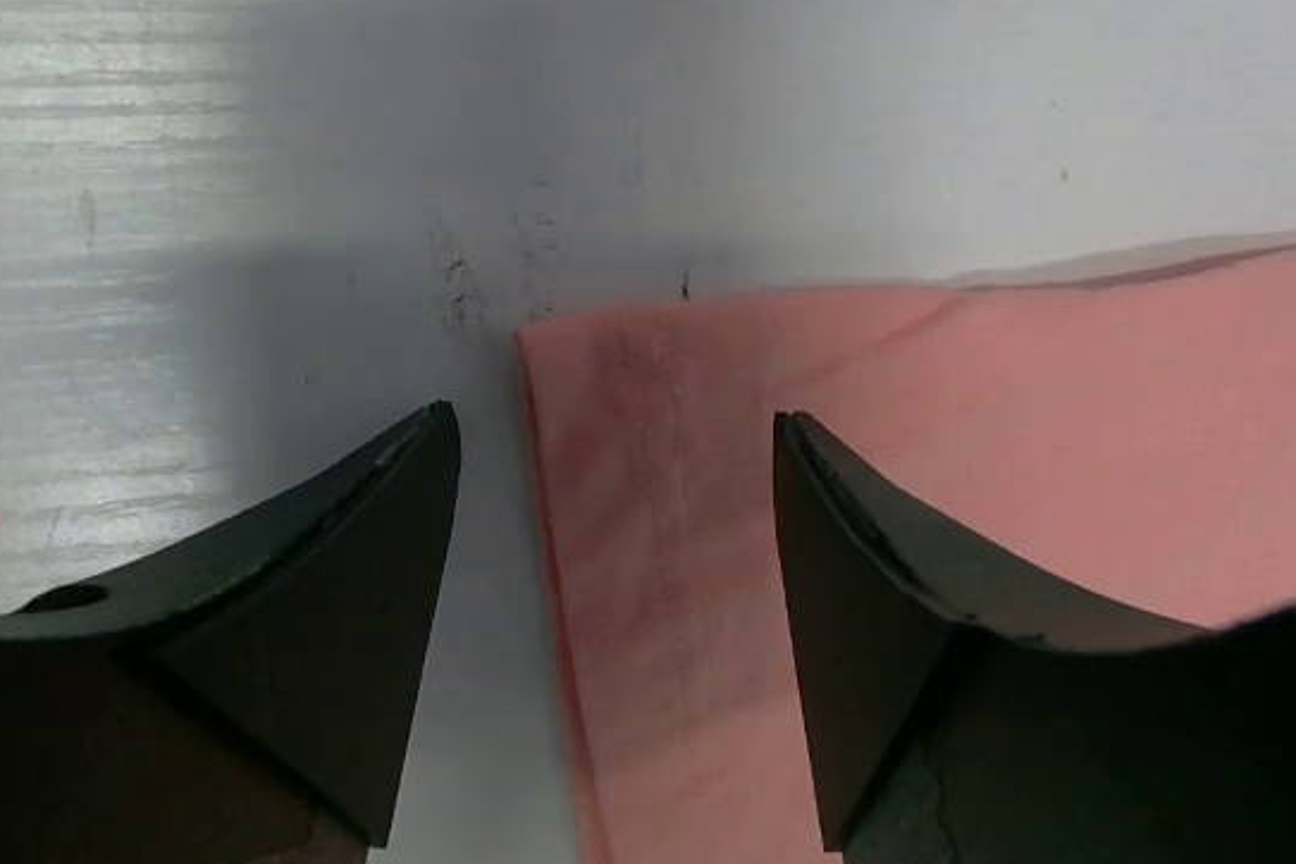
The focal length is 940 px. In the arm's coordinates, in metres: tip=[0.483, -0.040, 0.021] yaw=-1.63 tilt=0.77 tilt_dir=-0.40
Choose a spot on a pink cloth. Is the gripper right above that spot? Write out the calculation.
Pink cloth: pixel (1189, 445)
Going straight down, the gripper lands at: (595, 408)
Offset right in the image ~ 0.134 m
Offset up in the image ~ -0.018 m
Image right, in the arm's axes = (cos(yaw), sin(yaw)) = (cos(-1.63), sin(-1.63)) = (-0.059, -0.998)
Image up, in the arm's axes = (-sin(yaw), cos(yaw)) = (0.998, -0.059)
Move = offset right * image right + offset up * image up = 0.134 * (-0.059, -0.998) + (-0.018) * (0.998, -0.059) = (-0.026, -0.133) m
Target = tip + move = (0.483, -0.040) + (-0.026, -0.133) = (0.457, -0.173) m
Length of the move = sqrt((-0.026)**2 + (-0.133)**2) = 0.136 m
Lined up (within 0.02 m)? 0.136 >= 0.02, so no
